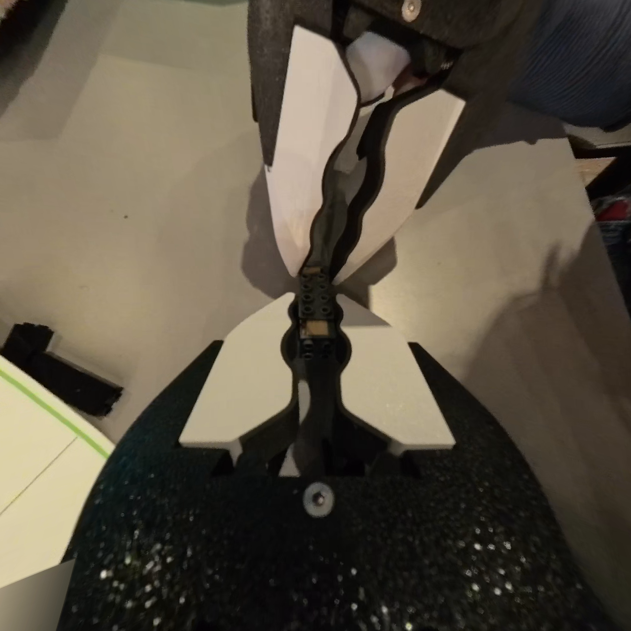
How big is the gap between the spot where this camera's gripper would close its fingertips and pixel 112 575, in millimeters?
119

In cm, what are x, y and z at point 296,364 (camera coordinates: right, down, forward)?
(-1.1, 2.8, 15.1)

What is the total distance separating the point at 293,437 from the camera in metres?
0.076

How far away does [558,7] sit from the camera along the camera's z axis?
159 mm

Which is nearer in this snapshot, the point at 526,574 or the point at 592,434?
the point at 526,574

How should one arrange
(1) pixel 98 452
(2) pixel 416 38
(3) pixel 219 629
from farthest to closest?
(1) pixel 98 452 > (2) pixel 416 38 > (3) pixel 219 629

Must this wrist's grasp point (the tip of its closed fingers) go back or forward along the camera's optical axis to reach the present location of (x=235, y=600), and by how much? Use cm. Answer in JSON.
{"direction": "back", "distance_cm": 10.5}

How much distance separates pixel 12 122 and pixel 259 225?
21.2 cm

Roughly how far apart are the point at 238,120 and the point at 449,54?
0.167 m

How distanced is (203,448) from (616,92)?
0.333 m

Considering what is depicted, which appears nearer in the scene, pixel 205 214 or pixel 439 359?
pixel 439 359

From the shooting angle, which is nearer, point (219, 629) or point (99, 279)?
point (219, 629)

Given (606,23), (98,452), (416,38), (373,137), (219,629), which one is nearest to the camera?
(219,629)

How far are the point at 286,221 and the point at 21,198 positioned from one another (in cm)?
20.2

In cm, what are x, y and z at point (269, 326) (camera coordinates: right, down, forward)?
(-1.8, 0.4, 10.3)

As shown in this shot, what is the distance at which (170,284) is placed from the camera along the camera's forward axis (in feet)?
0.538

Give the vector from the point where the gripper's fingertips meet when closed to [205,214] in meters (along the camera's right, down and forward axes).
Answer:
(-0.076, -0.060, 0.036)

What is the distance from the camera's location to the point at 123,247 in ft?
0.562

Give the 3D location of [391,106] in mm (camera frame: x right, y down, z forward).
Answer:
(29, -80, 101)

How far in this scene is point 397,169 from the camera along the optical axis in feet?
0.363

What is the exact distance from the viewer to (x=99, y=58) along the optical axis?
0.742ft

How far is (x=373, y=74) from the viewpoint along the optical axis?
10.7 cm

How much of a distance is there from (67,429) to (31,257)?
11.4cm

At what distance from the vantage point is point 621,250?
20.6 cm

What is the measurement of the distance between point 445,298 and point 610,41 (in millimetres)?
193

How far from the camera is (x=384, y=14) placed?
0.082 metres

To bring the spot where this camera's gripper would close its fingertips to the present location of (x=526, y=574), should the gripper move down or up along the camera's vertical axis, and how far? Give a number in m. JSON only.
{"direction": "down", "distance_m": 0.049}
